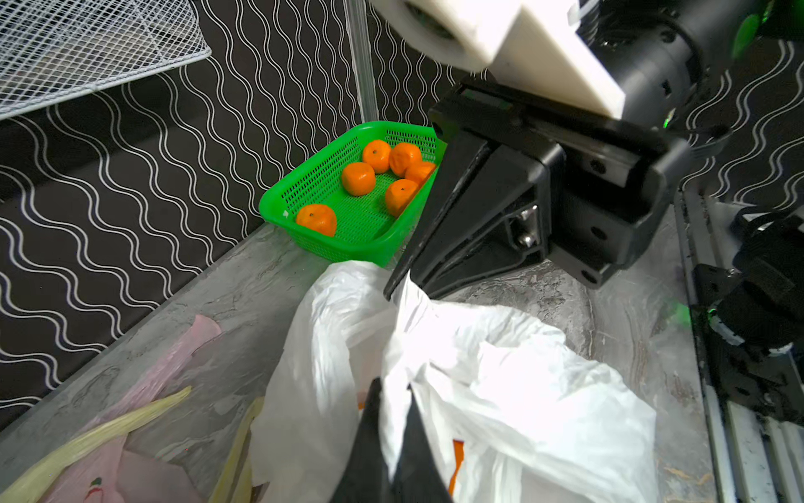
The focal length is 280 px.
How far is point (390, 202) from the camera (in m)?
0.553
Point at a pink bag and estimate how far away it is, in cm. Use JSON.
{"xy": [88, 480], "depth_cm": 30.5}
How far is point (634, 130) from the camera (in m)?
0.098
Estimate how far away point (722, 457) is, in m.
0.277
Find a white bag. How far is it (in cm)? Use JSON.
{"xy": [548, 420], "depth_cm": 10.1}
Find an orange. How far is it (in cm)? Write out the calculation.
Position in the image: (316, 215)
Opposite edges: (299, 210), (336, 224)
Apparent span = √((336 − 299)² + (224 − 210)²) = 40 px
Real span ≈ 7.2 cm
Distance = focal length × real span / apparent span = 280 × 7.2 / 40 = 50.4 cm
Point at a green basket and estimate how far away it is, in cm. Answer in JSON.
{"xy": [372, 227], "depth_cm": 55.9}
